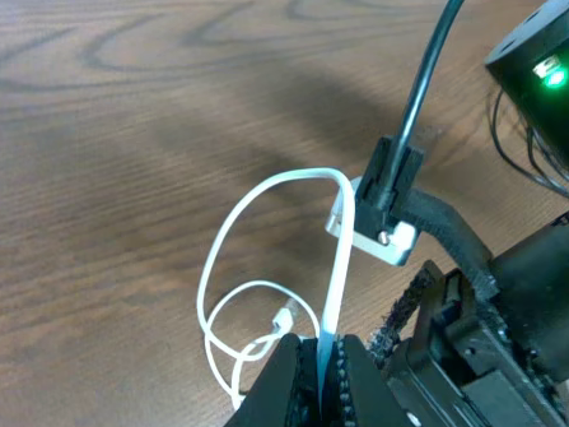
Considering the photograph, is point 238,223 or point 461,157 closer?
point 238,223

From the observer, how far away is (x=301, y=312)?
0.36m

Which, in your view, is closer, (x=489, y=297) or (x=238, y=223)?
(x=489, y=297)

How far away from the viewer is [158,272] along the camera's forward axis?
349 millimetres

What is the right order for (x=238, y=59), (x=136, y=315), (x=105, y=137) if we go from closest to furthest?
(x=136, y=315)
(x=105, y=137)
(x=238, y=59)

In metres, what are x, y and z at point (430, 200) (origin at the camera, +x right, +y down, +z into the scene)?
(0.064, -0.006, 0.176)

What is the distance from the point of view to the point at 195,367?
0.33 meters

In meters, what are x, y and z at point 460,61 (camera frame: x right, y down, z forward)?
(0.247, -0.213, 0.558)

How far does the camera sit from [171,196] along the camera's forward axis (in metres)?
0.38

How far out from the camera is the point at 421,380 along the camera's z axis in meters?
0.14

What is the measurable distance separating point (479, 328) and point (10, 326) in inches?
12.41

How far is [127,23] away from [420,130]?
34.3 cm

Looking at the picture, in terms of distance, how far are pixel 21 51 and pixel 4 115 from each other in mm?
71

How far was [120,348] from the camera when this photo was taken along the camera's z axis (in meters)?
0.32

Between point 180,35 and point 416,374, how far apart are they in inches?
16.90

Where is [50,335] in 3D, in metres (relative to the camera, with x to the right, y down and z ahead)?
(-0.168, 0.088, 0.313)

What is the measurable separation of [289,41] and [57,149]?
277mm

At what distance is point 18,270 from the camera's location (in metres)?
0.33

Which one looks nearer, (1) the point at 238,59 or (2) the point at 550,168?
(1) the point at 238,59

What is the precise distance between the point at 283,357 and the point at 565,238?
0.13 m

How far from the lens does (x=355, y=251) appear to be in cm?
39.7

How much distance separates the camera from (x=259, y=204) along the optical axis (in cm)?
39.4

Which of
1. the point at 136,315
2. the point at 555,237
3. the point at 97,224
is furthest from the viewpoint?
the point at 97,224
